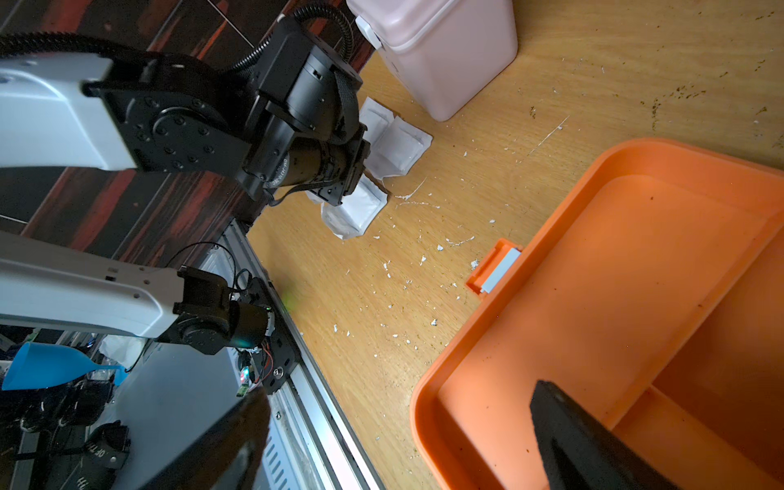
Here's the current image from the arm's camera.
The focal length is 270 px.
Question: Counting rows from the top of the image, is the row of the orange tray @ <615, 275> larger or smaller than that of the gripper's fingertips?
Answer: The row number is smaller for the orange tray @ <615, 275>.

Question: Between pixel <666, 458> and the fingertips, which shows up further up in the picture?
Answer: The fingertips are further up in the picture.

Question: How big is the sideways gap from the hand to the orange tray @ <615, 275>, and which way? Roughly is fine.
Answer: Just about 13 cm to the right.

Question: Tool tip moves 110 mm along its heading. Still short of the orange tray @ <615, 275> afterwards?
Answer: Nope.

